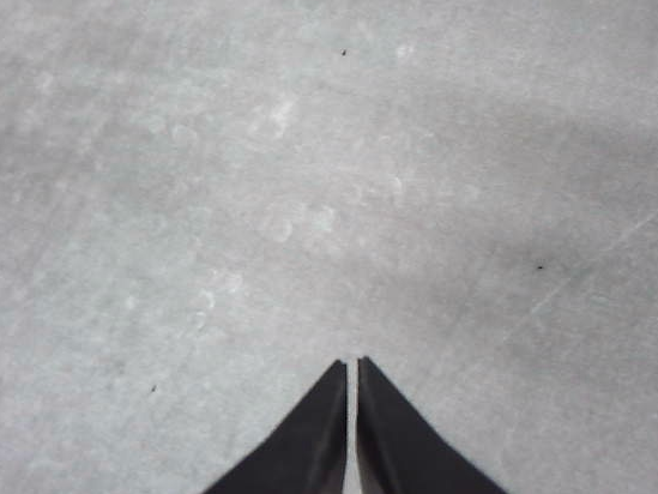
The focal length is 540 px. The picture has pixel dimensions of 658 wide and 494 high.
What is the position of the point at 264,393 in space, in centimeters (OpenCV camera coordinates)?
(-3.6, 8.1, 30.2)

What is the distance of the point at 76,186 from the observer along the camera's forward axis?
1.231ft

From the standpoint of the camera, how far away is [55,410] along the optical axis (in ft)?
1.075

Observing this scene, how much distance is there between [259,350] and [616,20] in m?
0.288

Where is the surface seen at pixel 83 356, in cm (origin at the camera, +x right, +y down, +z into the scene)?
(-14.8, 6.6, 33.4)

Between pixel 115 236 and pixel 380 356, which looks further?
pixel 115 236

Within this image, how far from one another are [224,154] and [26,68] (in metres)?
0.188

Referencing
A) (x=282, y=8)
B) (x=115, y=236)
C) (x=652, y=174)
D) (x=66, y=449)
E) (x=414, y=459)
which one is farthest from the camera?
(x=282, y=8)

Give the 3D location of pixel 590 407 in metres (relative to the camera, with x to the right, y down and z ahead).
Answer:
(0.128, 0.078, 0.262)

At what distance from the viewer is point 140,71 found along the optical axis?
39.4 cm

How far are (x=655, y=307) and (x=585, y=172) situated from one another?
81 millimetres

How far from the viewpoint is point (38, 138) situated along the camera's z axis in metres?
0.396

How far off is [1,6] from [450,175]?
39.2cm

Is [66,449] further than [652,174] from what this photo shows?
Yes

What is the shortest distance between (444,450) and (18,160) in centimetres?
40.1

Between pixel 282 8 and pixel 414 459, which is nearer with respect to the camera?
pixel 414 459

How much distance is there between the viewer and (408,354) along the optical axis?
29.0 cm

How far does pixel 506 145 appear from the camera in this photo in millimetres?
313

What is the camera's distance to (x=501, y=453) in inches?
10.43

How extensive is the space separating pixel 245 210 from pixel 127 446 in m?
0.151

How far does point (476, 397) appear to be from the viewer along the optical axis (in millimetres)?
275

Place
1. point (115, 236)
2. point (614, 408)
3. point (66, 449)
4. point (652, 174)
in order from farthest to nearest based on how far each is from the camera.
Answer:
point (115, 236) → point (66, 449) → point (652, 174) → point (614, 408)

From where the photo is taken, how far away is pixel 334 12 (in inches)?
14.61
